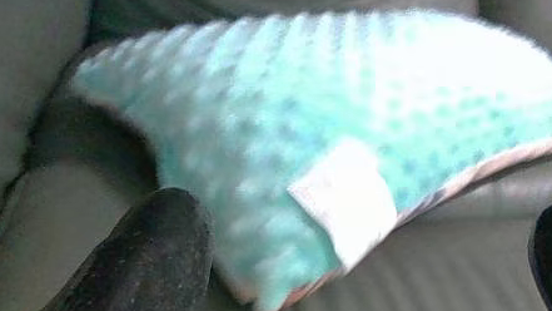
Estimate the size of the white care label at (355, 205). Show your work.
Real size ≈ 5.5 cm
Edges: (321, 158), (380, 239)
Size in pixels = √((380 - 321)² + (239 - 158)²) = 100 px
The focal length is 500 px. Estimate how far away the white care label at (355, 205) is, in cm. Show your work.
Distance from the camera = focal length · real size / size in pixels = 500 · 5.5 / 100 = 27.5 cm
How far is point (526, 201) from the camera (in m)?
0.490
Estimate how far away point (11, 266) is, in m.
0.243
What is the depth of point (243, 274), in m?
0.247
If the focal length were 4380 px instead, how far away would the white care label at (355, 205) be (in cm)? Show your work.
Distance from the camera = focal length · real size / size in pixels = 4380 · 5.5 / 100 = 240.9 cm
